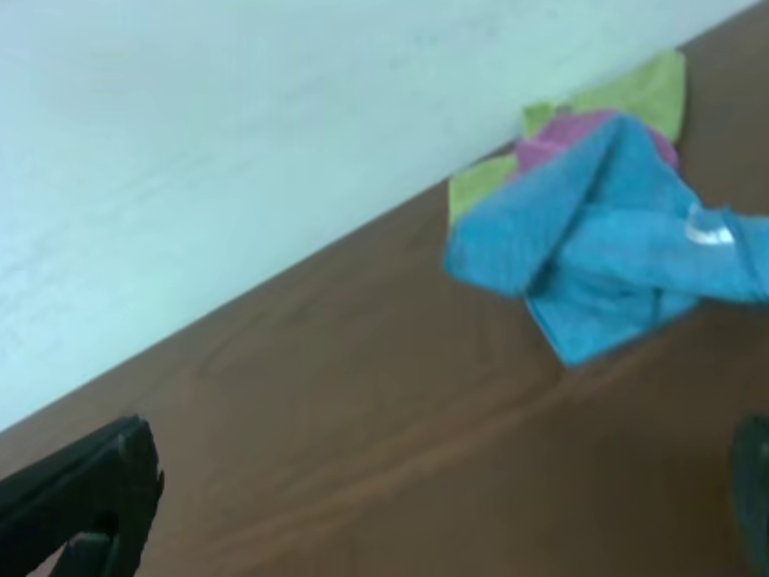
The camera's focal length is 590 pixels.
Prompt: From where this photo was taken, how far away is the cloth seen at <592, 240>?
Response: 37.2 cm

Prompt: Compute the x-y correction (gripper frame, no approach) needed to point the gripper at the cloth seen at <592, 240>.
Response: right: 9.7 cm and down: 8.0 cm

